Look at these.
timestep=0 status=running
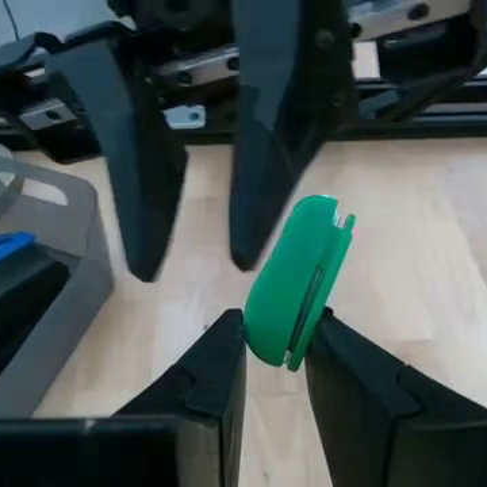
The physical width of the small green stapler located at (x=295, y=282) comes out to 15 mm.
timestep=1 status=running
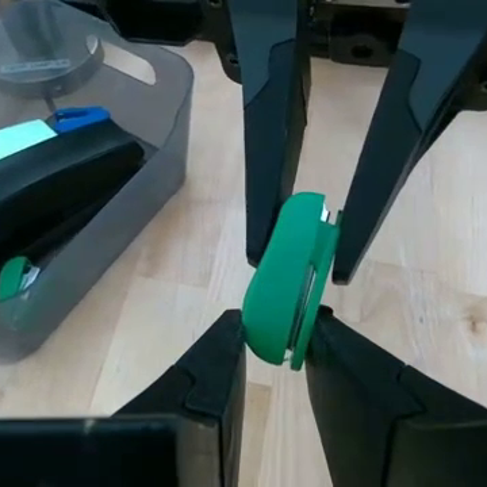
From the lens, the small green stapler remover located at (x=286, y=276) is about 93 mm away.
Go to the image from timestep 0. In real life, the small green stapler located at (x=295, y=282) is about 38 mm long.
